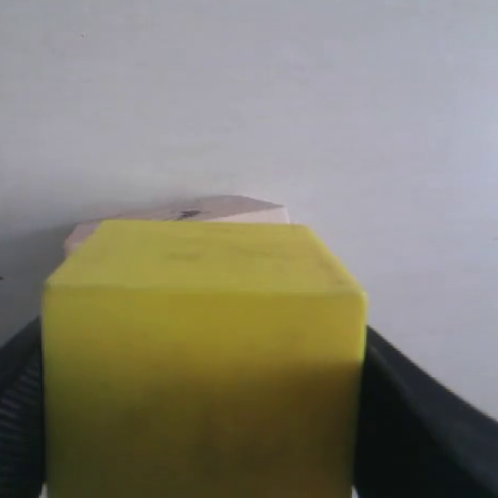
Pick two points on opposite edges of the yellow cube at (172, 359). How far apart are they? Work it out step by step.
Physical size ≈ 5.7 cm
Edge pixels: (44, 359), (362, 359)
Size in the image = 362 - 44 = 318 px
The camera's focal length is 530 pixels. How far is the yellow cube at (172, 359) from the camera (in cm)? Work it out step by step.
Depth = focal length * physical size / size in the image = 530 * 5.7 / 318 = 9.5 cm
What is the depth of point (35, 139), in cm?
24.6
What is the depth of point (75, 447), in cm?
9.8
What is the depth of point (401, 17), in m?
0.270
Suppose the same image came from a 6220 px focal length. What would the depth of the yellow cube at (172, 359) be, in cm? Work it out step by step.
Depth = focal length * physical size / size in the image = 6220 * 5.7 / 318 = 111.5 cm
